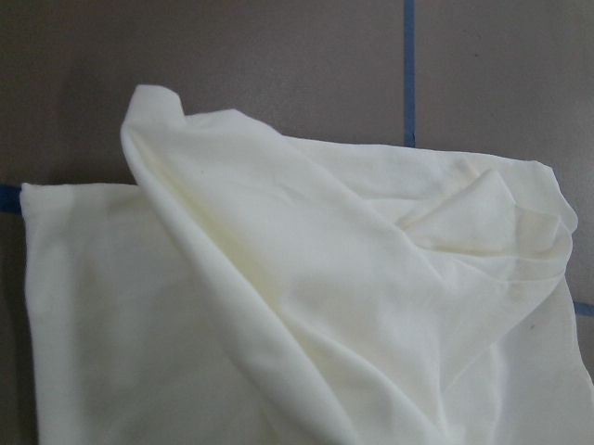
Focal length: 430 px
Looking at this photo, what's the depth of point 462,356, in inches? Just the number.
10.1
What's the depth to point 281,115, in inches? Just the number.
9.0
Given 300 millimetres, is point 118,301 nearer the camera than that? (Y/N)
Y
